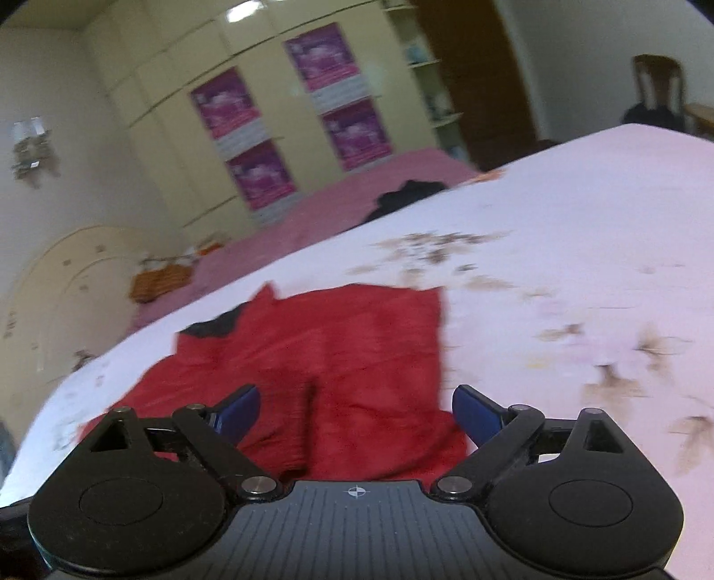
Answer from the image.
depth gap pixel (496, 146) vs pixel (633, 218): 7.7 feet.
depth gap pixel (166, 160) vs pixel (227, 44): 1.3 feet.
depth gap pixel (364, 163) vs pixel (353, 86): 1.1 feet.
